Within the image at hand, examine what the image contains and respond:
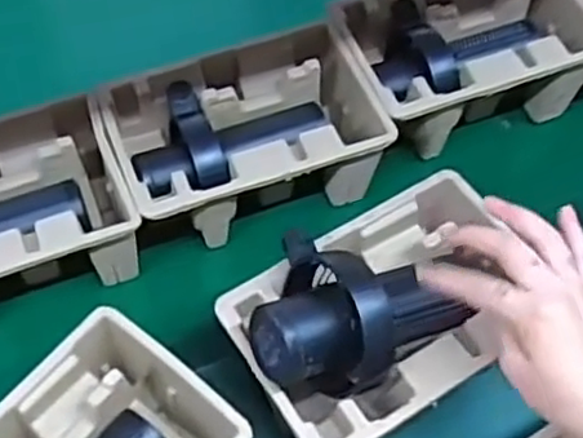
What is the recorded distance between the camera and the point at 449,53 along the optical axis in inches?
29.10

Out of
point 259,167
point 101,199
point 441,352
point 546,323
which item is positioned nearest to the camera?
point 546,323

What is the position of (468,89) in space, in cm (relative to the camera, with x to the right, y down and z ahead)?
(15.3, -11.1, 70.9)

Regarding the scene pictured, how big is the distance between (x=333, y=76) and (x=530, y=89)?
0.203 m

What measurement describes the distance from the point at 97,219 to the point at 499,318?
14.19 inches

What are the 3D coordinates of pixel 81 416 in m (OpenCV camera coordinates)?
(-0.148, 0.139, 0.559)

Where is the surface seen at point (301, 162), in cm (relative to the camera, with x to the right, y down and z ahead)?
(0.7, -4.6, 66.0)

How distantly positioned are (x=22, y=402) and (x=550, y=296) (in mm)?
351

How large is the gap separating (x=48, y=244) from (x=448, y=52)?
1.287 feet

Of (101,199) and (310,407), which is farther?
(101,199)

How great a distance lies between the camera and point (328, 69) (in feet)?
2.440

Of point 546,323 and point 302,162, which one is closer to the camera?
point 546,323

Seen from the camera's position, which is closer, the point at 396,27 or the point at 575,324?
the point at 575,324

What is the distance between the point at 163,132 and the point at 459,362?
33.6 cm

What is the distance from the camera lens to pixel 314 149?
664 millimetres

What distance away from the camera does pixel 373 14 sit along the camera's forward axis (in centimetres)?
75.1

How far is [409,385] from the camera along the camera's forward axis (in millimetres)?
563

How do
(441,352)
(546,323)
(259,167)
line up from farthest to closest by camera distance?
(259,167) > (441,352) > (546,323)

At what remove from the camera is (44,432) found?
554mm

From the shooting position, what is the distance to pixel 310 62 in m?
0.704

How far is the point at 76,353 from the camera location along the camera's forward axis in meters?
0.565

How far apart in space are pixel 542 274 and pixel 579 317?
0.033m

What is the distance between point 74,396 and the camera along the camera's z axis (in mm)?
564
